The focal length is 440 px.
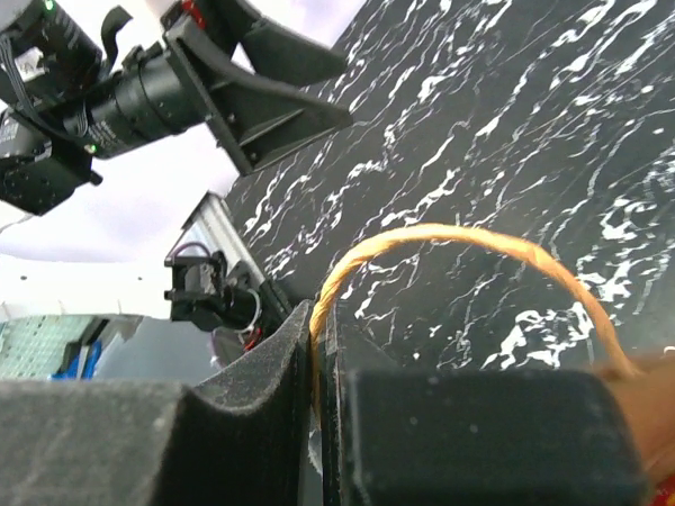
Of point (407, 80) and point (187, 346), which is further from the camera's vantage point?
point (187, 346)

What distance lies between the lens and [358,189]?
0.614 metres

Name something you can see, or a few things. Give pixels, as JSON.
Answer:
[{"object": "thin orange-brown cord handle", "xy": [456, 235]}]

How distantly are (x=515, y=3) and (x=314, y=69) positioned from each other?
336 mm

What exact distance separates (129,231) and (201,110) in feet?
2.088

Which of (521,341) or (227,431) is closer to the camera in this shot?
(227,431)

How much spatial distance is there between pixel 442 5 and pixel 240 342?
57.5cm

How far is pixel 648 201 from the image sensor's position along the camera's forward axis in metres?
0.380

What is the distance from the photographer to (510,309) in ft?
1.400

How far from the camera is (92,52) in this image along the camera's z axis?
0.984 feet

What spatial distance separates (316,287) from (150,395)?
1.870ft

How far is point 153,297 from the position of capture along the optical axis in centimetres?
53.5

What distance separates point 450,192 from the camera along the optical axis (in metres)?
0.515

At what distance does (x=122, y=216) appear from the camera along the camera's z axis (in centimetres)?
80.8

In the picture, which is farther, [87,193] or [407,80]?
[87,193]

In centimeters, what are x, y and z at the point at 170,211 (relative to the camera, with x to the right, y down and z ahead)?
(-31.8, -7.8, 84.7)

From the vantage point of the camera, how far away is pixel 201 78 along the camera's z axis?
0.269 m

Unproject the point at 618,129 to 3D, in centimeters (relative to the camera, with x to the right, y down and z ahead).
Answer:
(27.0, -11.8, 41.7)
